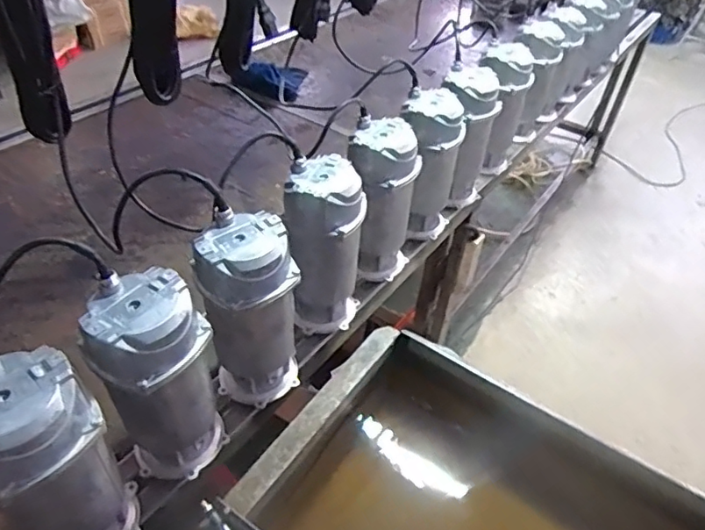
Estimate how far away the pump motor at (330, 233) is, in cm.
93.8
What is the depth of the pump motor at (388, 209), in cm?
104.5
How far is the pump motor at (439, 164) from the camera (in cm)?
114.8
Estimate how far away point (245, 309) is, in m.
0.77
